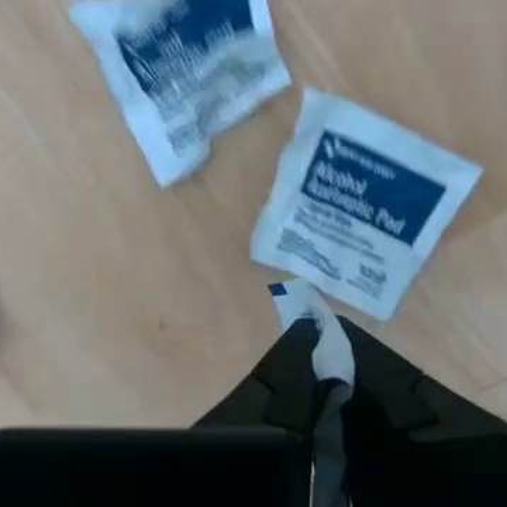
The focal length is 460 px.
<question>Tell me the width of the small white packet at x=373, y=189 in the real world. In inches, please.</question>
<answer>Approximately 1.9 inches.</answer>
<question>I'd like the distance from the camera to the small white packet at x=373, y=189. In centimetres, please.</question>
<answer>The depth is 12.1 centimetres.</answer>
